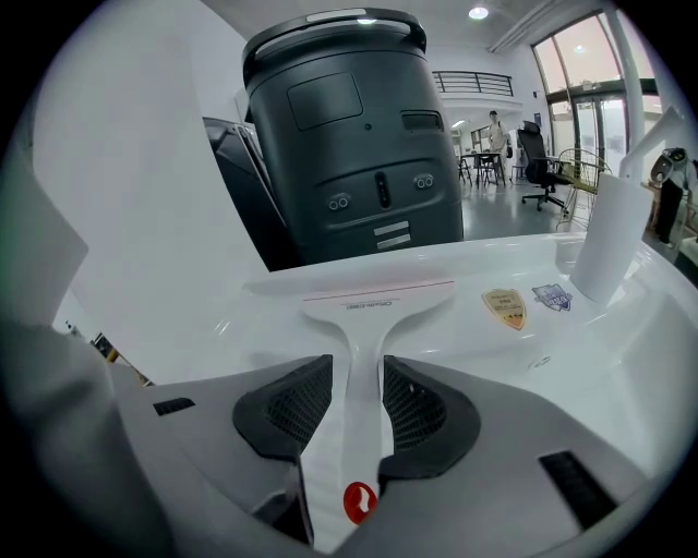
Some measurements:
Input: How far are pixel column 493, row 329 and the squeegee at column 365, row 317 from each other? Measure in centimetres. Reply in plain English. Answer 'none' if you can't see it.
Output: A straight line from pixel column 493, row 329 to the squeegee at column 365, row 317 would be 10 cm long.
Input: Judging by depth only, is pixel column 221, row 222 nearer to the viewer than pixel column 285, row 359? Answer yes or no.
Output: no
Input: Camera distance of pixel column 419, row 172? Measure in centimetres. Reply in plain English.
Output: The estimated depth of pixel column 419, row 172 from the camera is 36 cm.
